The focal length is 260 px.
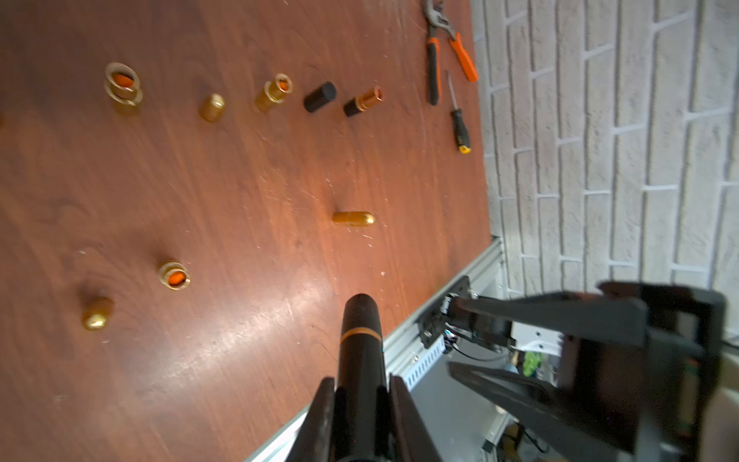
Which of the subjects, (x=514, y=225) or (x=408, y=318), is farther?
(x=514, y=225)

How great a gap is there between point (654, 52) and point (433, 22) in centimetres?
38.3

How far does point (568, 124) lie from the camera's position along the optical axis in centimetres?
56.4

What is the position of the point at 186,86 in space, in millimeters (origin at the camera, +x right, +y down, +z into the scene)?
(-174, -140, 254)

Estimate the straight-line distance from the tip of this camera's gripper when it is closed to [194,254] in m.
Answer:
0.246

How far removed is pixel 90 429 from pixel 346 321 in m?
0.281

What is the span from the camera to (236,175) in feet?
0.944

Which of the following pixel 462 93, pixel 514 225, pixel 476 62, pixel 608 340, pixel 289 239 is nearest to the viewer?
pixel 608 340

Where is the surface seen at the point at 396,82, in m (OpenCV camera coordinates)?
(0.055, -0.248, 0.439)

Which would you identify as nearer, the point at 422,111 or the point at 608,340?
the point at 608,340

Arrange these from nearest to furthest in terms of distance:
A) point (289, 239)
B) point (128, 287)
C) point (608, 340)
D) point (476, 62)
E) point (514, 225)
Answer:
point (608, 340)
point (128, 287)
point (289, 239)
point (476, 62)
point (514, 225)

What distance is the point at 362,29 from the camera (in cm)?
38.8

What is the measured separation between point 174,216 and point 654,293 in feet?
1.176

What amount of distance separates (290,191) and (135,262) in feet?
0.545

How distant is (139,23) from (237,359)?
32.3 cm

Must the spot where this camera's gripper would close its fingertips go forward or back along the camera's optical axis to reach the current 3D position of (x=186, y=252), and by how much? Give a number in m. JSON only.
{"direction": "forward", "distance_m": 0.167}

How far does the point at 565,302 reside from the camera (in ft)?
0.459

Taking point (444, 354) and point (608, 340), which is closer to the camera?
point (608, 340)

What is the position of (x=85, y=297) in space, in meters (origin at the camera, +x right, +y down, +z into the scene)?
(-0.234, 0.046, 0.217)

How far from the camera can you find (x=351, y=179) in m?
0.391

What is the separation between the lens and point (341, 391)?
0.082 m

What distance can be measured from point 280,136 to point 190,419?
12.20 inches

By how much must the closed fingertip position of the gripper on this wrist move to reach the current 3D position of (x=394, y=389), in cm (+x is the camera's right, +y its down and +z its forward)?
(0.9, -0.7, -1.5)

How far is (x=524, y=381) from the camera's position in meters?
0.160

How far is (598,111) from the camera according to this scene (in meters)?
0.523

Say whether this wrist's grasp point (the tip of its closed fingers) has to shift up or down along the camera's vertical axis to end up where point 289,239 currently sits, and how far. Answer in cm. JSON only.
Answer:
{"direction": "up", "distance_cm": 4.8}

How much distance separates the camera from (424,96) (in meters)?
0.491
